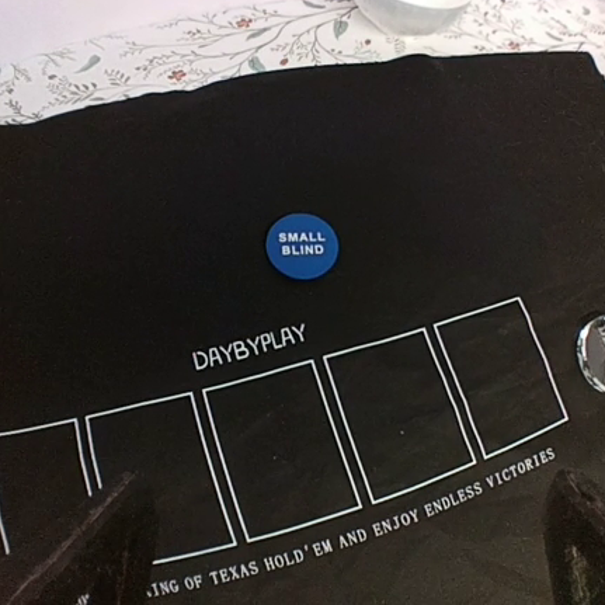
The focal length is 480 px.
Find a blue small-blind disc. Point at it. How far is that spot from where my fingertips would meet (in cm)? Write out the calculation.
Where the fingertips would meet: at (351, 503), depth ≈ 9.4 cm
Blue small-blind disc: at (302, 243), depth ≈ 32.3 cm
Forward = object depth − fingertip depth = 32.3 − 9.4 = 22.9 cm
Right of the fingertips ≈ -3.3 cm
Down from the fingertips ≈ -6.4 cm
Distance = √(forward² + right² + down²) = √(22.9² + (-3.3)² + (-6.4)²) = 24.0 cm
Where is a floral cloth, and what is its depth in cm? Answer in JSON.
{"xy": [183, 54], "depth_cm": 38.9}
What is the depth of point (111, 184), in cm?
32.2
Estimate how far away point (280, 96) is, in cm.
37.8
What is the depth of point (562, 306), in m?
0.334
